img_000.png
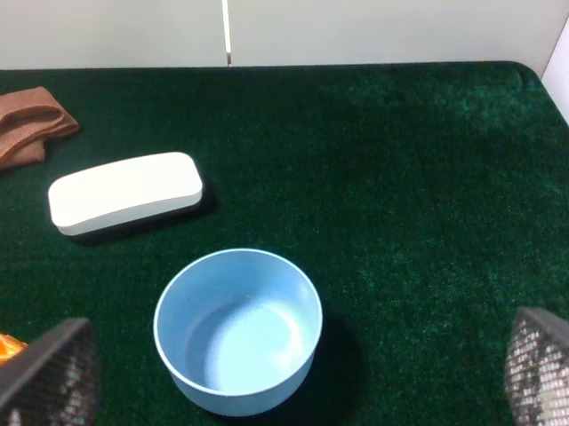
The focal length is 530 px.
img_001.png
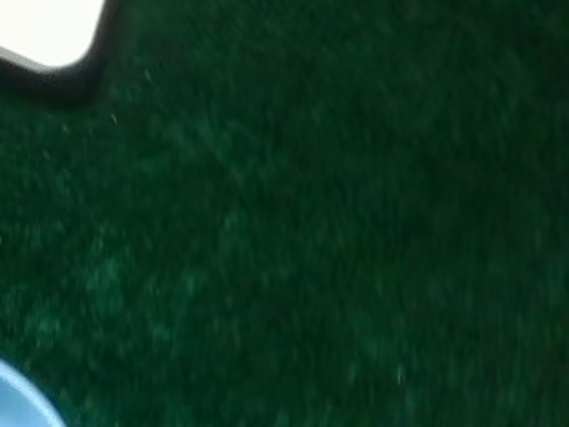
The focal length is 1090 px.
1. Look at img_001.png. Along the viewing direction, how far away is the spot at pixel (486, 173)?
456 millimetres.
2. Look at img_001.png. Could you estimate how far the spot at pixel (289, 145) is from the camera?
422 millimetres.
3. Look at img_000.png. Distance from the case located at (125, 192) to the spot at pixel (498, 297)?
332 millimetres.
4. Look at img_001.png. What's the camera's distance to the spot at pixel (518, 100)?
467 millimetres.
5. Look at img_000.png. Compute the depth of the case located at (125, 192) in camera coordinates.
482 millimetres.
